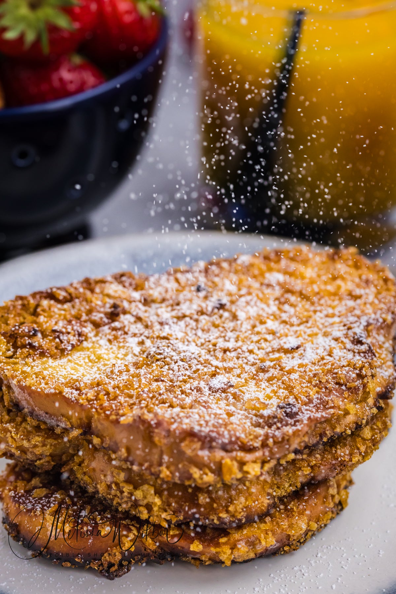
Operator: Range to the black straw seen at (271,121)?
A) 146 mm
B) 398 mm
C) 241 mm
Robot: B)
